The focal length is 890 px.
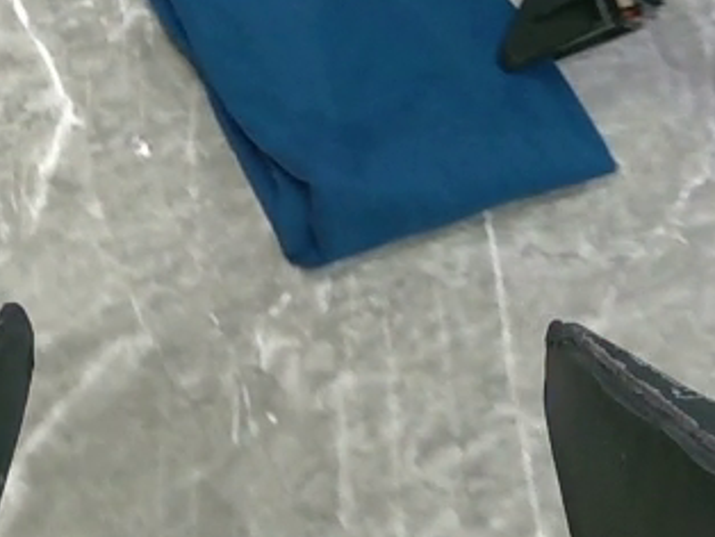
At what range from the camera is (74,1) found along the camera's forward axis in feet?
1.633

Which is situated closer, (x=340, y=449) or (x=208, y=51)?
(x=340, y=449)

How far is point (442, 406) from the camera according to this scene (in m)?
0.469

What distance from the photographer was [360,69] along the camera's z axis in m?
0.538

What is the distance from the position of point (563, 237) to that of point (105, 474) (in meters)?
0.317

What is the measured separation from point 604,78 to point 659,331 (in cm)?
20.5

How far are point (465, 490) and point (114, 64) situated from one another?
0.296 m

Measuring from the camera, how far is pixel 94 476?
382 millimetres

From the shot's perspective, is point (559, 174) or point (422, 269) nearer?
point (422, 269)

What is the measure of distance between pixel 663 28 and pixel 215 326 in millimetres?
485

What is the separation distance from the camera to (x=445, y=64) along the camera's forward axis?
56.5 cm

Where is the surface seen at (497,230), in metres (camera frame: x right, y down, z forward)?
(0.084, -0.023, 0.545)

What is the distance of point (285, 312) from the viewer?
458 mm

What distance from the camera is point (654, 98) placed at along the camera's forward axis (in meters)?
0.675

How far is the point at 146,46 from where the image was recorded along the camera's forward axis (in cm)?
50.3

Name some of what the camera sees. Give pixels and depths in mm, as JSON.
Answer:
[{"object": "shirt", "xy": [381, 89], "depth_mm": 537}]

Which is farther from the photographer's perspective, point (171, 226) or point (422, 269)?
point (422, 269)

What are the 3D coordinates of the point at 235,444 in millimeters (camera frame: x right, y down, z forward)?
(-57, 81, 415)
